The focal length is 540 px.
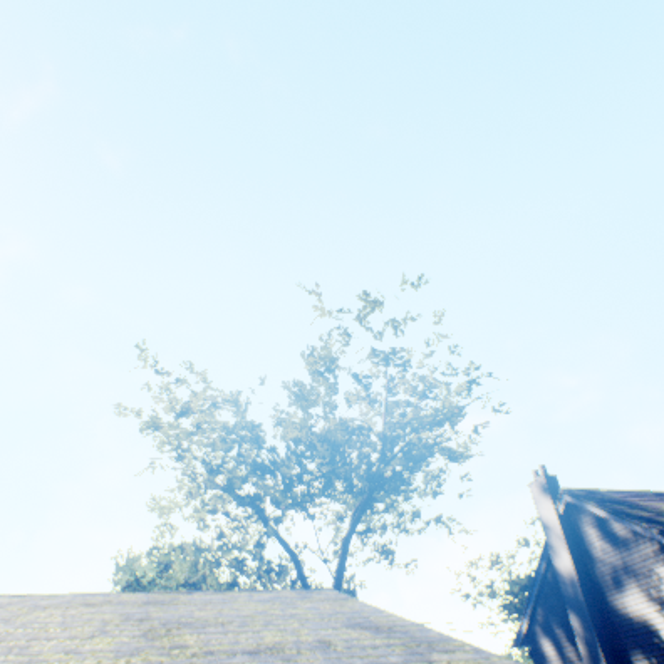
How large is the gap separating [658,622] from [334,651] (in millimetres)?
15379

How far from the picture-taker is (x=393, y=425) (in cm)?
2530

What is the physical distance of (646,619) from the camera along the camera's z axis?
52.2ft

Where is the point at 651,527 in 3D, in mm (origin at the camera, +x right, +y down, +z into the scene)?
(9575, 5979, 15798)

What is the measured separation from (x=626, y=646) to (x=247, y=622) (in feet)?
51.8

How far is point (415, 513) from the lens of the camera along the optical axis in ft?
87.6

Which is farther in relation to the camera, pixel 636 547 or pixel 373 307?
pixel 373 307

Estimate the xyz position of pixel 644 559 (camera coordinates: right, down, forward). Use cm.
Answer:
(979, 723, 1635)

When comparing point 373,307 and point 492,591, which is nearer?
point 373,307

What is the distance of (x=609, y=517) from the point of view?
1742 centimetres

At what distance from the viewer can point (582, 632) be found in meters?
17.4

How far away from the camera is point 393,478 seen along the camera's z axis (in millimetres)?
26306

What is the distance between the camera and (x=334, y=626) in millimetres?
6414

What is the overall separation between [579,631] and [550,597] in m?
2.33

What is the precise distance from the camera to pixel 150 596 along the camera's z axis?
888 centimetres

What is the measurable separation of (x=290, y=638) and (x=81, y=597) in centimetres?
491

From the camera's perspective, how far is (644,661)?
51.5 feet

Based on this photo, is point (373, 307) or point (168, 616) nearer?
point (168, 616)

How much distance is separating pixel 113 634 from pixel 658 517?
57.3 ft

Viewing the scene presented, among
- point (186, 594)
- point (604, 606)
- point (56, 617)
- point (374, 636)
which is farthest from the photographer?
point (604, 606)

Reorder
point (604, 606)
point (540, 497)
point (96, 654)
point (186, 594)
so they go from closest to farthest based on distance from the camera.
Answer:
point (96, 654)
point (186, 594)
point (604, 606)
point (540, 497)

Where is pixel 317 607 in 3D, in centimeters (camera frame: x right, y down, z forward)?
(-22, 433, 786)

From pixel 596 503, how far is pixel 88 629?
56.1ft
